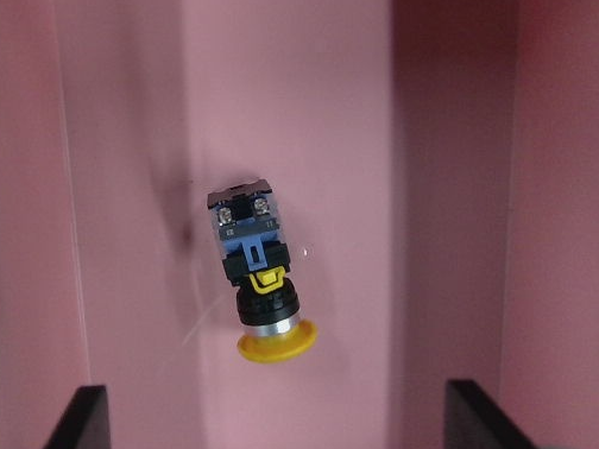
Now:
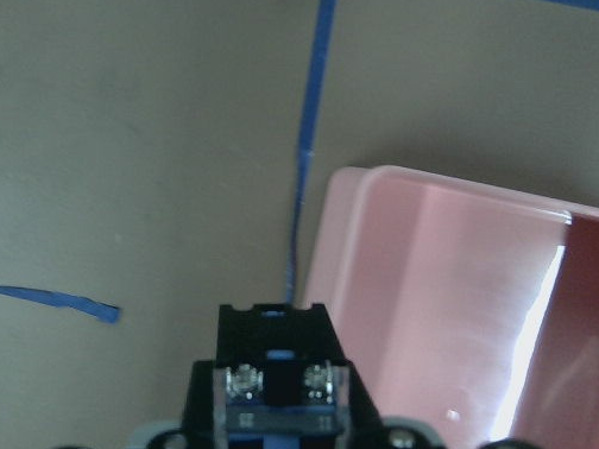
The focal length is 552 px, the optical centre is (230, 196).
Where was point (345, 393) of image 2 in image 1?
on the gripper
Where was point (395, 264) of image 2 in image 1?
[169, 62]
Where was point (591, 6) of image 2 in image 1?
out of view
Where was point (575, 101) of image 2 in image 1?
out of view
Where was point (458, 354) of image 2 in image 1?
[292, 166]
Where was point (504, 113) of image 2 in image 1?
out of view
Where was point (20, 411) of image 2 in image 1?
out of view
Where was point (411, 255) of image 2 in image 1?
[188, 45]
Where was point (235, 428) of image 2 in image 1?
moved
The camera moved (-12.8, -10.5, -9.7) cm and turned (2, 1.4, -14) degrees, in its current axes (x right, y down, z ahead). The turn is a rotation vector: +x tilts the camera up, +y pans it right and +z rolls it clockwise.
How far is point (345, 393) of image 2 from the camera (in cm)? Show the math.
Same point in image 1: it moves with the camera, so can't triangulate
Depth by eye ~ 13.3 cm
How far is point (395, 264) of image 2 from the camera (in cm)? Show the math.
Same point in image 1: (169, 62)
Lens distortion: small
With the camera's turn undone = (169, 62) rotated by (-2, -1.4, 14) degrees = (188, 69)
Shift in x = 188 - 395 = -207 px
Pixels from centre = 188 - 230 = -42 px
Depth = (focal length * move right - pixels from centre * move ahead) / shift = (552 * (-12.8) - (-42) * (-9.7)) / (-207) = (-7065.6 - 407.4) / (-207) = -7473 / (-207) = 36.1 cm
